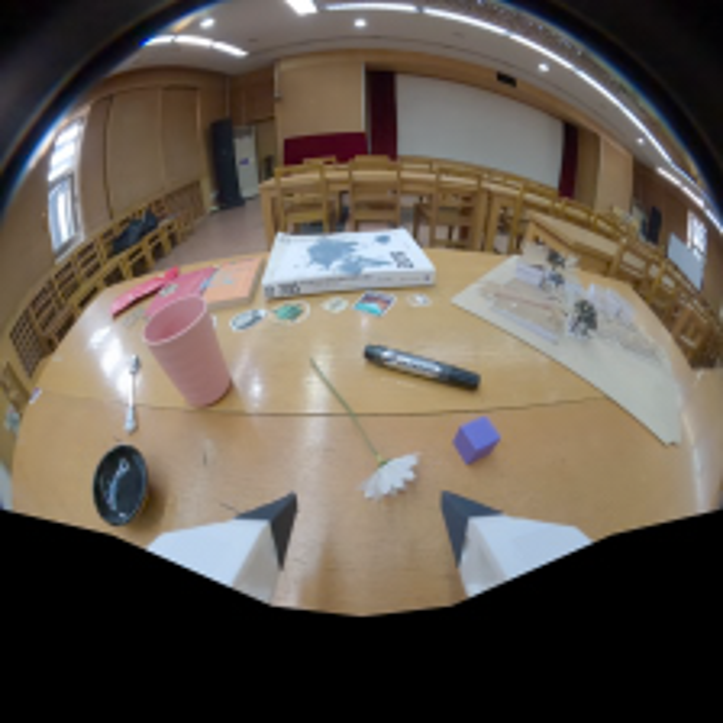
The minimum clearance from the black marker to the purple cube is 53 millimeters.
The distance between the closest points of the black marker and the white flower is 100 millimeters.
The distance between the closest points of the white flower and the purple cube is 44 millimeters.
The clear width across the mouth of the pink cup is 73 millimeters.
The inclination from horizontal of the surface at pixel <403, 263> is 3 degrees.
